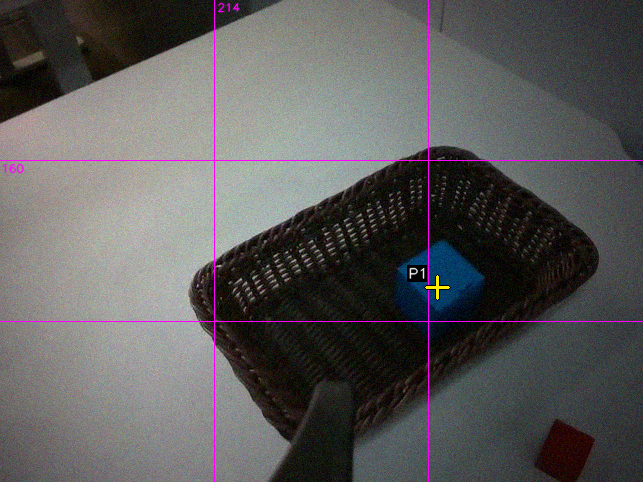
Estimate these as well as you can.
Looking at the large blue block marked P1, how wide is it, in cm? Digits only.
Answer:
6.8
